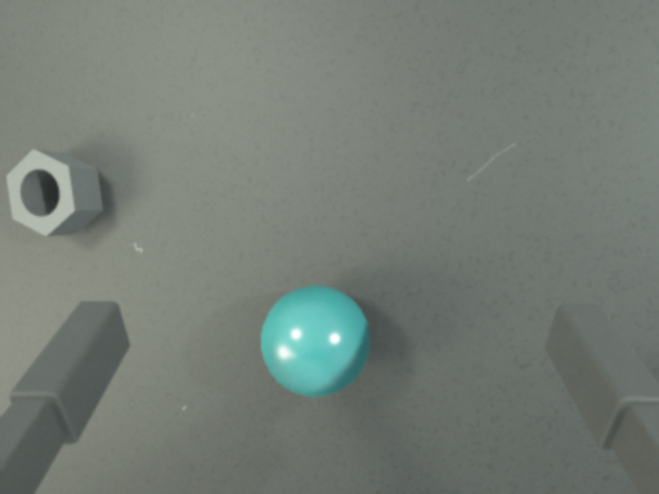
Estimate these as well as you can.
If I'm looking through this camera, how far away is the ball at pixel x=315, y=341?
Options: 28 centimeters | 15 centimeters
15 centimeters
Is the nut at pixel x=39, y=193 in excess of 9 centimeters from the lens?
Options: No | Yes
Yes
Now find how far the ball at pixel x=315, y=341 is from the nut at pixel x=39, y=193.
Options: 9 centimeters | 15 centimeters
15 centimeters
Estimate the depth separation of pixel x=160, y=88 relative to pixel x=536, y=200.
Options: 2 centimeters | 3 centimeters
3 centimeters
Hey, which is nearer the camera, pixel x=267, y=84 or pixel x=313, y=353?
Options: pixel x=267, y=84 | pixel x=313, y=353
pixel x=313, y=353
How far away does pixel x=511, y=173 sit from the point where this was shot?
Options: 17 centimeters | 29 centimeters
17 centimeters
Tell me how far into the scene pixel x=411, y=196 sits, measured from the camera.
Options: 18 centimeters | 37 centimeters
18 centimeters
40 centimeters — is pixel x=364, y=390 closer than that to the camera?
Options: Yes | No
Yes
